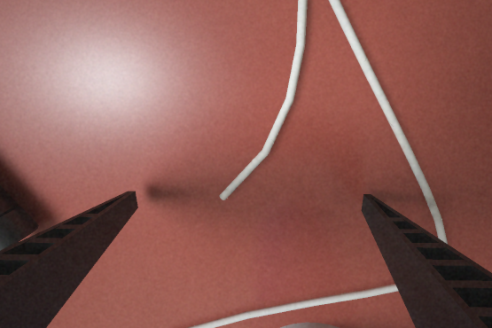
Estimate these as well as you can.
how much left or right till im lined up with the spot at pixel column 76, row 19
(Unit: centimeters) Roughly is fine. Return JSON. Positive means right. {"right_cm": -6}
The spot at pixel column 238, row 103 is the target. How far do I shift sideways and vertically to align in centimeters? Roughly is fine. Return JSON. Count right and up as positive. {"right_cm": 0, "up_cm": 4}
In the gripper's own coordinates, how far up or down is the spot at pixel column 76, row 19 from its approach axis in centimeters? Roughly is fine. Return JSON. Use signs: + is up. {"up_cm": 7}
